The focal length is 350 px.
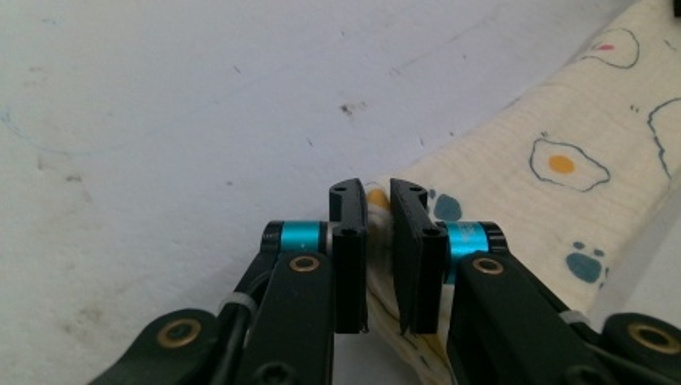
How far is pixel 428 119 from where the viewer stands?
171 mm

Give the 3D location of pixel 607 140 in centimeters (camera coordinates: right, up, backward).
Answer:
(13.3, 2.6, -17.2)

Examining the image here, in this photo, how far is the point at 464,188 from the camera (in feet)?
0.456

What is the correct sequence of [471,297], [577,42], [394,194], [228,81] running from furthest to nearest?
[577,42] > [228,81] > [394,194] > [471,297]

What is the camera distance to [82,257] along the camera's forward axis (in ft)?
0.385

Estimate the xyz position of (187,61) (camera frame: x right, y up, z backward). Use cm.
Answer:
(-7.5, 6.4, -17.0)

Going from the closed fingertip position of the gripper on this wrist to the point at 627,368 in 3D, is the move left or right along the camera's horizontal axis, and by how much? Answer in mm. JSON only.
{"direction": "right", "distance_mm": 30}

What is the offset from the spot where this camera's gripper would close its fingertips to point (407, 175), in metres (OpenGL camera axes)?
(0.017, 0.014, -0.027)

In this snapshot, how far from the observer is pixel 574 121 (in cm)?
17.5

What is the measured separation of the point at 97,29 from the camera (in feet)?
0.571

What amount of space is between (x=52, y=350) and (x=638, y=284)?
20.7 cm

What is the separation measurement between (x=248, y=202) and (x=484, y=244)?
8.9 cm

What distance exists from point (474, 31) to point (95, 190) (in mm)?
220

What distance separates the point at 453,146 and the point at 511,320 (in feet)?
0.377

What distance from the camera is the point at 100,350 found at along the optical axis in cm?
10.4

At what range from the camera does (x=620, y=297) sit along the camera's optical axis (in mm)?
125

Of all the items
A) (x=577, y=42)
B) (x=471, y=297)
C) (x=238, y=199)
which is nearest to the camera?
(x=471, y=297)

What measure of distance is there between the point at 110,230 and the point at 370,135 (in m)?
0.110

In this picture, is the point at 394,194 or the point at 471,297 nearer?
the point at 471,297

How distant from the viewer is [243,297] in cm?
6.6

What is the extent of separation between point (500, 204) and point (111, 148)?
158mm

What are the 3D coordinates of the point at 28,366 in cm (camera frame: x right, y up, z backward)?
(-9.0, -5.0, -10.0)

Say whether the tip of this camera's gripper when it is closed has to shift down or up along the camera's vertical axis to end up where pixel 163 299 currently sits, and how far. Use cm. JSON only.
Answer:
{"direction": "down", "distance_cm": 2.8}

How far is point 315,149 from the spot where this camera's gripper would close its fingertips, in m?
0.051

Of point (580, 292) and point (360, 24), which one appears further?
point (360, 24)

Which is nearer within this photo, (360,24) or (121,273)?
(121,273)

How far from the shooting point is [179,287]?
0.116m
